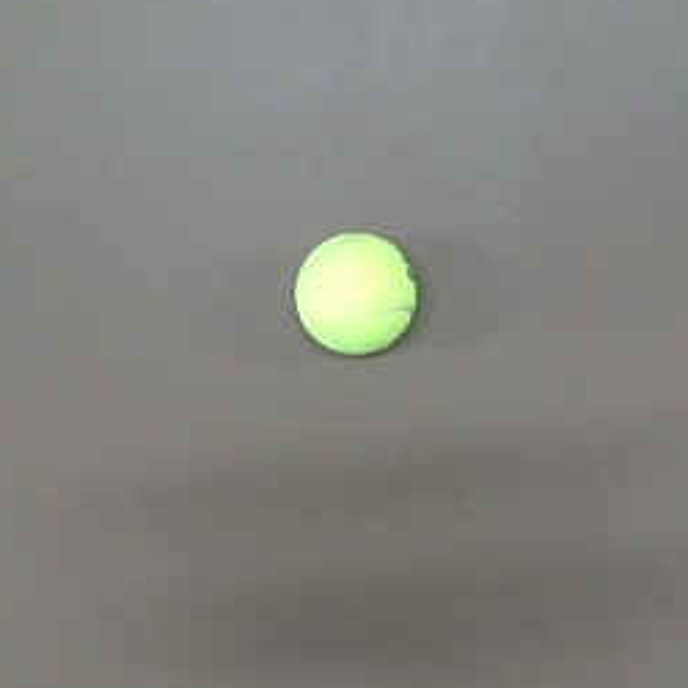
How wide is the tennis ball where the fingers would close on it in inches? 2.7 inches
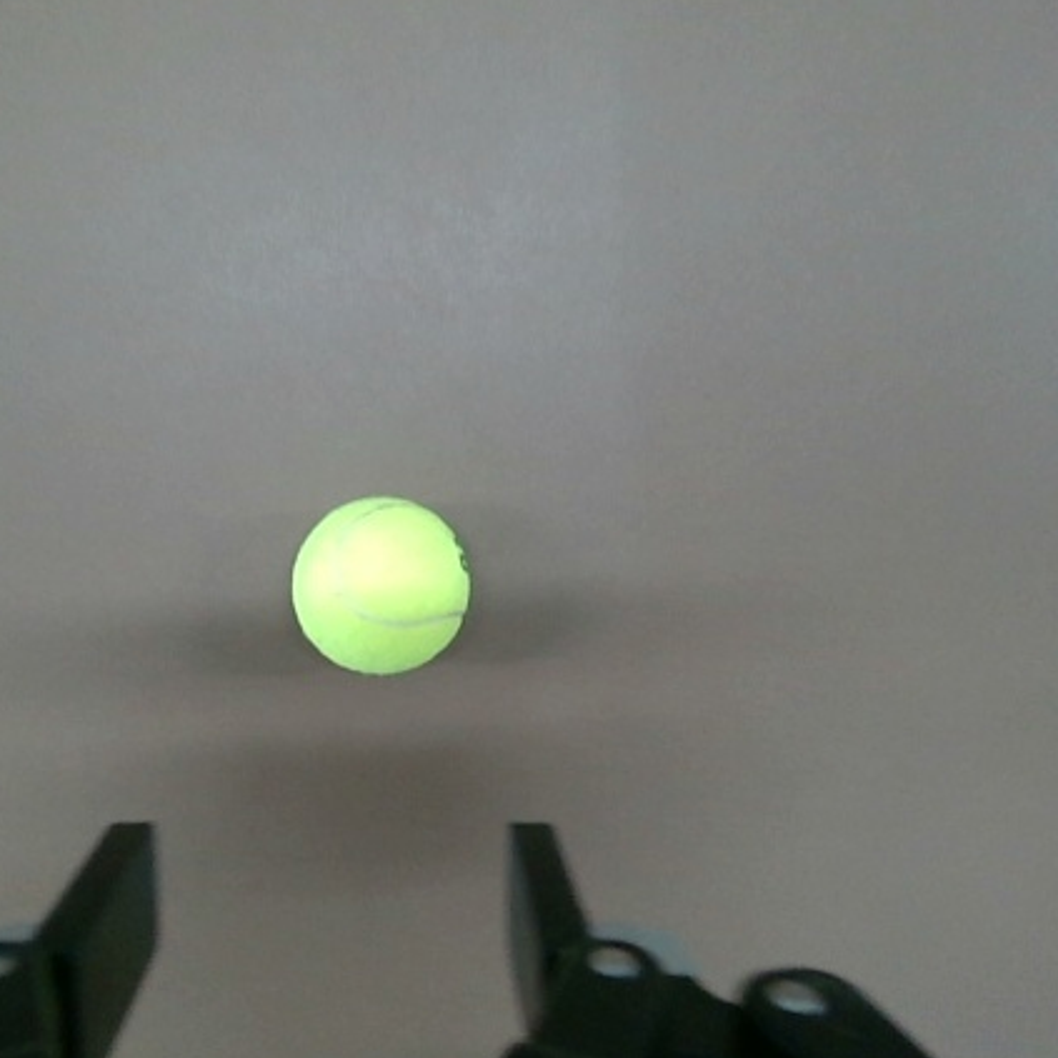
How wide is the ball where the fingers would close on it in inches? 2.7 inches
